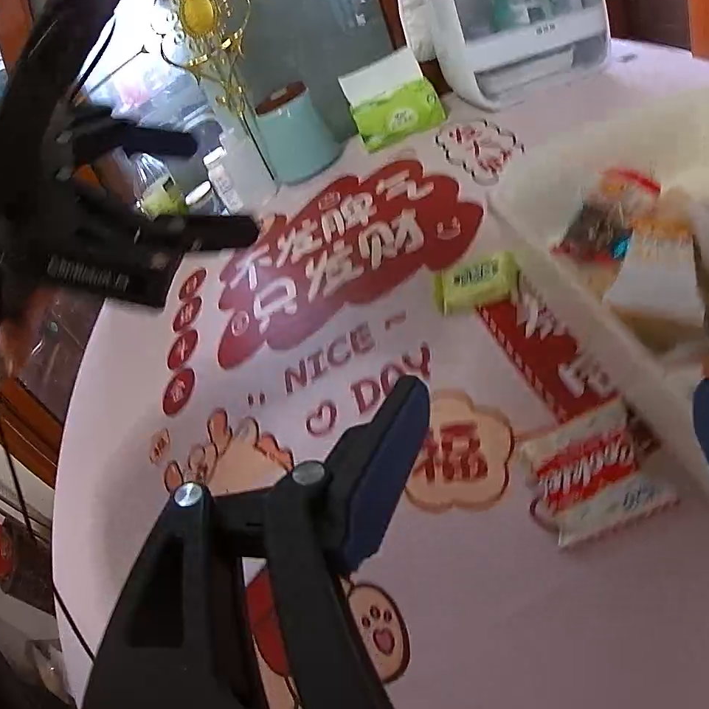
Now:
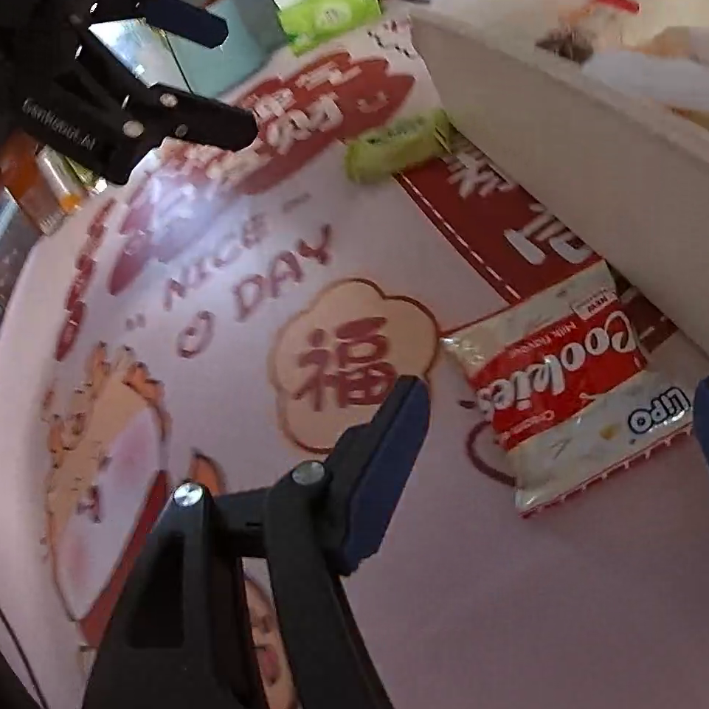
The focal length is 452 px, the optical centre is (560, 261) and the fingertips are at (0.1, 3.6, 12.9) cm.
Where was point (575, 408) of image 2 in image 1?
[594, 493]
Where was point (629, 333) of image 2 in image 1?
[631, 448]
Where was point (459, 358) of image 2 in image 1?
[528, 458]
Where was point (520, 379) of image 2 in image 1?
[565, 474]
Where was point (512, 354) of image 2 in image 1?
[560, 457]
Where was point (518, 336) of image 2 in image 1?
[564, 445]
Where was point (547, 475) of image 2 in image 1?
[577, 527]
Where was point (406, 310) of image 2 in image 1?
[491, 421]
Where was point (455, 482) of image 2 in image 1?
[521, 530]
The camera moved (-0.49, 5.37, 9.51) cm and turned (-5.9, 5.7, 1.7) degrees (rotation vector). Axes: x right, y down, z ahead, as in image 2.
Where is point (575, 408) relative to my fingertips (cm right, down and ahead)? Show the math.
Match in image 1: (594, 493)
Lens distortion: too large to triangulate
Depth by eye ≈ 12.8 cm
Right of the camera = (x - centre x) · depth / focal length = (575 - 560) · 12.8 / 452 = 0.4 cm
Down from the camera = (y - centre y) · depth / focal length = (408 - 261) · 12.8 / 452 = 4.2 cm
Offset = (right, down, depth) - fingertips = (0.4, 4.2, 12.8) - (0.1, 3.6, 12.9) = (0.3, 0.6, -0.1) cm
Between the fingers? yes
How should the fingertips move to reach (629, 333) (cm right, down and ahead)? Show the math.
Match in image 1: (631, 448)
Lens distortion: too large to triangulate
Depth by eye ≈ 14.2 cm
Right of the camera = (x - centre x) · depth / focal length = (629 - 560) · 14.2 / 452 = 2.2 cm
Down from the camera = (y - centre y) · depth / focal length = (333 - 261) · 14.2 / 452 = 2.3 cm
Offset = (right, down, depth) - fingertips = (2.2, 2.3, 14.2) - (0.1, 3.6, 12.9) = (2.1, -1.3, 1.3) cm
Between the fingers? no
